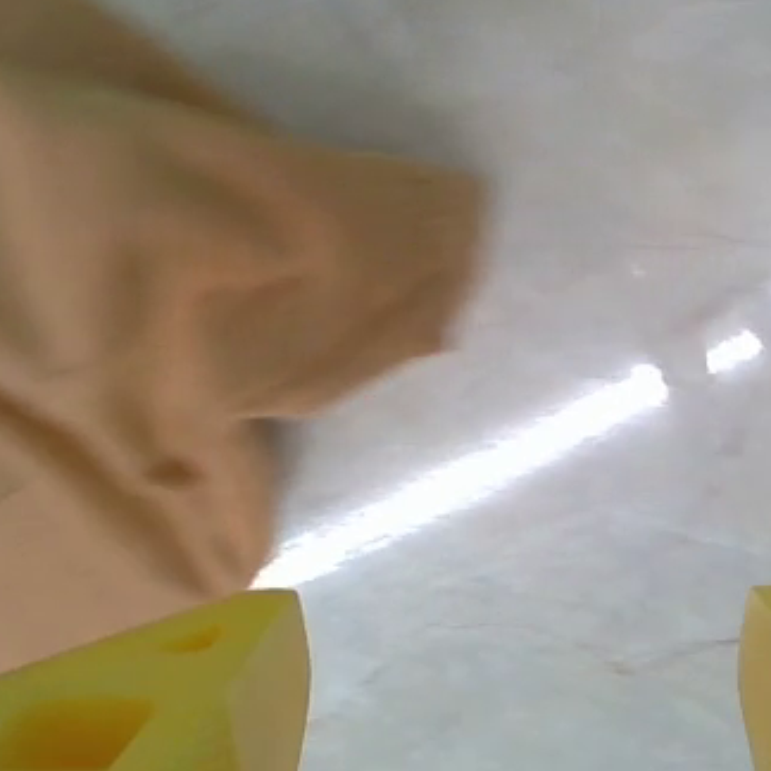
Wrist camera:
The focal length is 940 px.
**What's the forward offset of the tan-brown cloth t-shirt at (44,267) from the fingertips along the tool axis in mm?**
38 mm

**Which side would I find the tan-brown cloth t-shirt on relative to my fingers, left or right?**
left

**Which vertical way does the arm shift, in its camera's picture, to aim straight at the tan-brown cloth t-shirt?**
up

